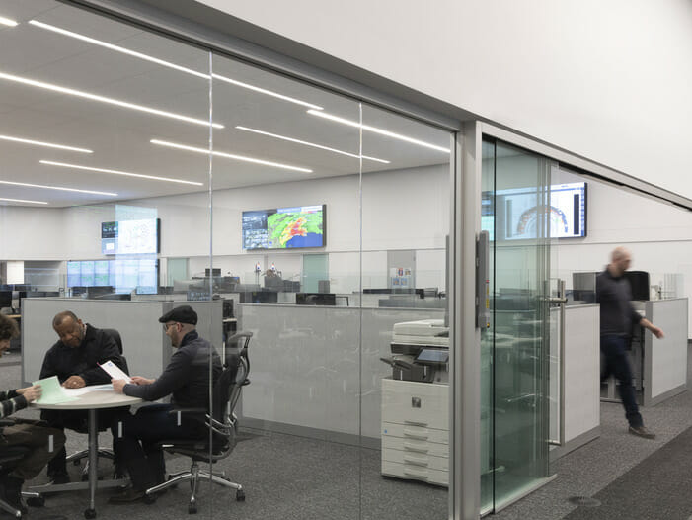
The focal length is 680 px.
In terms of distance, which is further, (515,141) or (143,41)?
(515,141)

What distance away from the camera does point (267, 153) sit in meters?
2.88

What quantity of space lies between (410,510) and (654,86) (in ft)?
16.6

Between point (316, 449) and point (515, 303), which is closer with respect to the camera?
point (316, 449)

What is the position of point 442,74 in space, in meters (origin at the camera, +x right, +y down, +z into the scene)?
(0.48, -0.93, 3.53)

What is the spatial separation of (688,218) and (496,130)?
10.2m

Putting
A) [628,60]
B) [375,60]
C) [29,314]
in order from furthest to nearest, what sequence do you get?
[628,60]
[375,60]
[29,314]

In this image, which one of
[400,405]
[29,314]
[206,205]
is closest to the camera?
[29,314]

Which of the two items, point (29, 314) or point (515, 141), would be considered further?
point (515, 141)

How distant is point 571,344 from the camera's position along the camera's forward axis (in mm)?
5940

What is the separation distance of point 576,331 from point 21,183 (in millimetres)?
5128

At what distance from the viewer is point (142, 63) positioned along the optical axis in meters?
2.36

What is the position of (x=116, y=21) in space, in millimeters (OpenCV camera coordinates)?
(-762, -786, 2264)

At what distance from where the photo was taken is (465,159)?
156 inches

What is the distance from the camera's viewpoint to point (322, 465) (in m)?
3.18

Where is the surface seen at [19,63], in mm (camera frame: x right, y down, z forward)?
(-930, -553, 1920)

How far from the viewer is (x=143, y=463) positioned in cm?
240

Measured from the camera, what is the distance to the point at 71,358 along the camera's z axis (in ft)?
7.27

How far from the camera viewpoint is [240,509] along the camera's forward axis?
268 cm

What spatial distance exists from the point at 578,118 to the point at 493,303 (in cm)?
174

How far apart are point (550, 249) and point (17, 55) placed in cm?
407

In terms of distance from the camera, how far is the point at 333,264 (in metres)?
3.14

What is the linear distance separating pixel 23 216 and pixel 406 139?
216 centimetres
